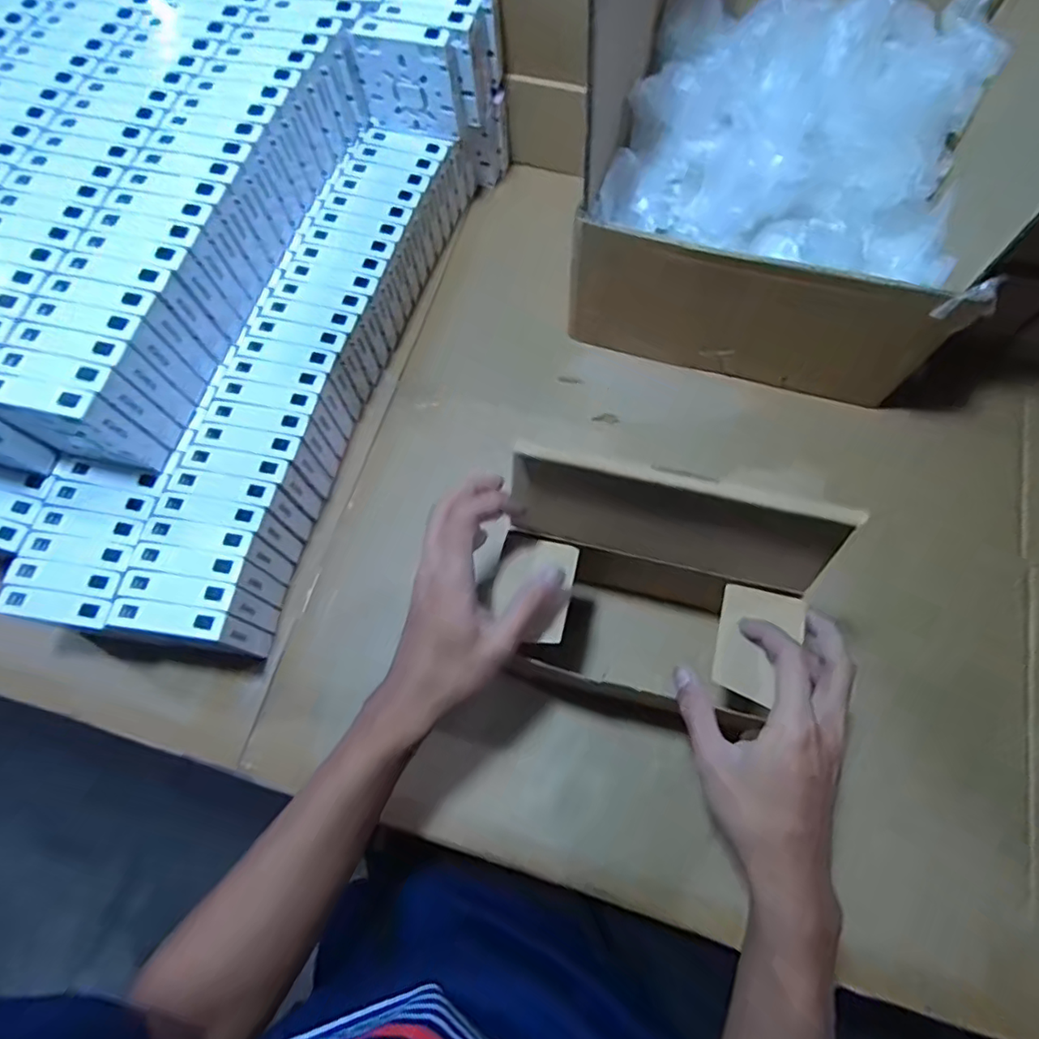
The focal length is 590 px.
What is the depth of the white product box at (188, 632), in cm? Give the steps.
Edge pixels: (109, 612), (271, 641)
True size ≈ 13.0 cm
Size in pixels = sqrt((271 - 109)^2 + (641 - 612)^2) = 165 px
Depth = focal length * true size / size in pixels = 590 * 13.0 / 165 = 46.5 cm
